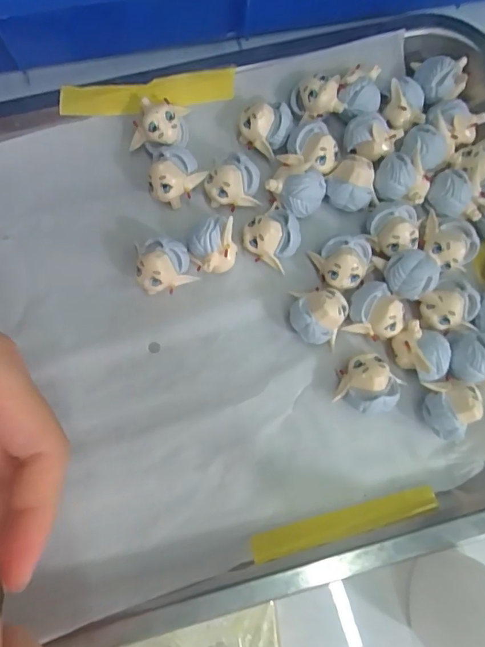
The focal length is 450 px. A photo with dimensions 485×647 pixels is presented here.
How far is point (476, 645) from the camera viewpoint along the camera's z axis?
0.162 m

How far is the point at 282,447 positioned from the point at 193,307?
0.272 feet

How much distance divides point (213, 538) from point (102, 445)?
0.070m

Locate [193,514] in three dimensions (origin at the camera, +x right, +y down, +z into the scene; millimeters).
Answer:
(-24, 93, 220)

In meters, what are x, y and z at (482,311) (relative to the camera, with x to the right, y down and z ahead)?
(0.119, -0.006, 0.225)

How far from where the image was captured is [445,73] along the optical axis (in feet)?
0.793

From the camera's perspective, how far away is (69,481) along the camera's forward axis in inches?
8.58

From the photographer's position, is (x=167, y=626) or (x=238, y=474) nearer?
(x=167, y=626)

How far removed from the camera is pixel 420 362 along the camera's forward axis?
0.214 meters

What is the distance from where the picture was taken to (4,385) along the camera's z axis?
0.143 meters

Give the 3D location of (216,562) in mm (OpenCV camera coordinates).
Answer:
(-12, 109, 207)

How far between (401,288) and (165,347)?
4.74 inches

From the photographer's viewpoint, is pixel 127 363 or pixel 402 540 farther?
pixel 127 363

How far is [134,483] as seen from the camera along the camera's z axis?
220 millimetres

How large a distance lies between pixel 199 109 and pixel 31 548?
0.221 metres

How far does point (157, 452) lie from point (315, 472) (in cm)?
7.8

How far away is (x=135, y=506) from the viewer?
0.719 ft

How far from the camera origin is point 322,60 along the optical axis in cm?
24.7

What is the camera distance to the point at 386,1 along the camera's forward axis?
0.264m

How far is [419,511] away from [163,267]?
166mm

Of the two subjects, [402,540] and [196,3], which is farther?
[196,3]
